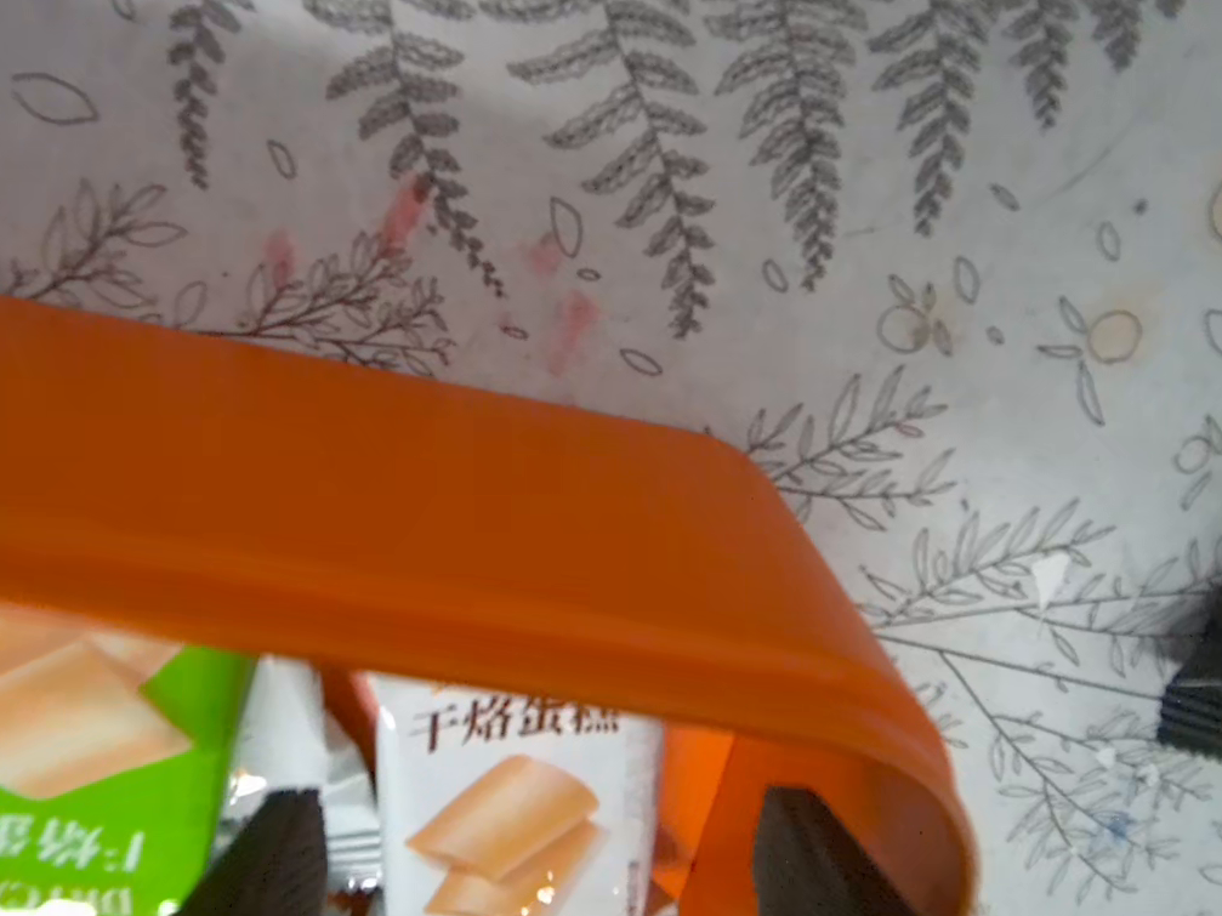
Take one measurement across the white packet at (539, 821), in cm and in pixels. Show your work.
Physical size ≈ 4.3 cm
Edges: (382, 811), (654, 830)
Size in pixels = sqrt((654 - 382)^2 + (830 - 811)^2) = 273 px
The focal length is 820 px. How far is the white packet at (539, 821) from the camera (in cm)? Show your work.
Distance = focal length * physical size / size in pixels = 820 * 4.3 / 273 = 12.9 cm
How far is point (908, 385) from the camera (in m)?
0.127
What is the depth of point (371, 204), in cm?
11.4
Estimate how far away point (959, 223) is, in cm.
12.0
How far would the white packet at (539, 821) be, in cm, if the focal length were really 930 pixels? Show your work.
Distance = focal length * physical size / size in pixels = 930 * 4.3 / 273 = 14.6 cm
